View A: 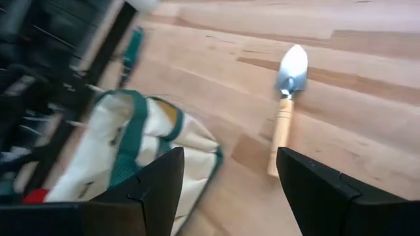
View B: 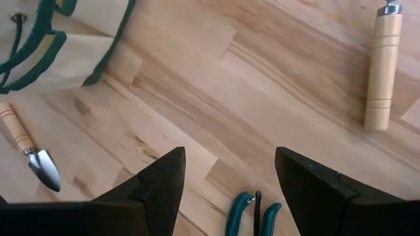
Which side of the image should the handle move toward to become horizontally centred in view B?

Left.

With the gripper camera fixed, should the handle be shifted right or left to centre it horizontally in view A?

Left.

